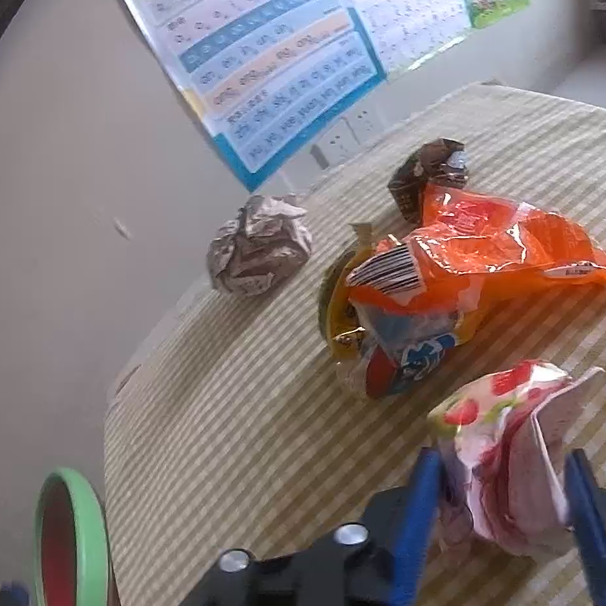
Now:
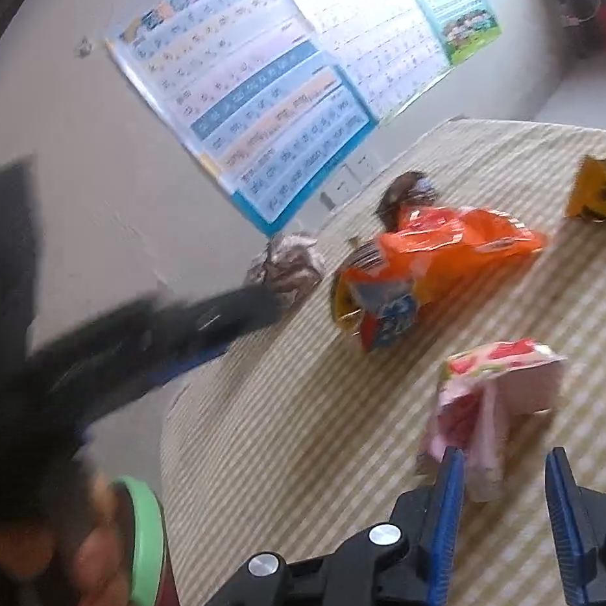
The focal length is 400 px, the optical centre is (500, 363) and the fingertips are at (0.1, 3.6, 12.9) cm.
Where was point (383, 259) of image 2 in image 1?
[418, 280]
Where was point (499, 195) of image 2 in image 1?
[555, 191]
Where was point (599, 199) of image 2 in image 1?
out of view
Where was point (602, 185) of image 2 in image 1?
out of view
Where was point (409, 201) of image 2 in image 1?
[439, 179]
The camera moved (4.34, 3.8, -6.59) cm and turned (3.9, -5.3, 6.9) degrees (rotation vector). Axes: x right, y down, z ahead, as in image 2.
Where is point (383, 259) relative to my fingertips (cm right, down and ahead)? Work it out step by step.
Match in image 1: (418, 280)
Lens distortion: too large to triangulate
Depth by eye: about 19.4 cm
Right of the camera: about -6.0 cm
Down from the camera: about -5.3 cm
From the fingertips = (right, down, depth) - fingertips = (-6.0, -5.3, 19.4) - (0.1, 3.6, 12.9) = (-6.1, -8.9, 6.5) cm
Between the fingers? no
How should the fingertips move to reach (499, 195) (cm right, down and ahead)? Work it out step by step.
Match in image 1: (555, 191)
Lens distortion: significant, but it mostly cancels in the depth
With the camera's turn undone = (555, 191) rotated by (-3.9, 5.3, -6.9) degrees = (572, 213)
Disparity in x = 572 - 499 = 73 px
Pixels from centre = 572 - 500 = 72 px
Depth = (focal length * move right - pixels from centre * move ahead) / disparity = (400 * 4.34 - 72 * (-6.59)) / 73 = (1736 - (-474.48)) / 73 = 2210.48 / 73 = 30.3 cm
Right of the camera: about -0.1 cm
Down from the camera: about -13.6 cm
From the fingertips = (right, down, depth) - fingertips = (-0.1, -13.6, 30.3) - (0.1, 3.6, 12.9) = (-0.2, -17.2, 17.4) cm
Between the fingers? no
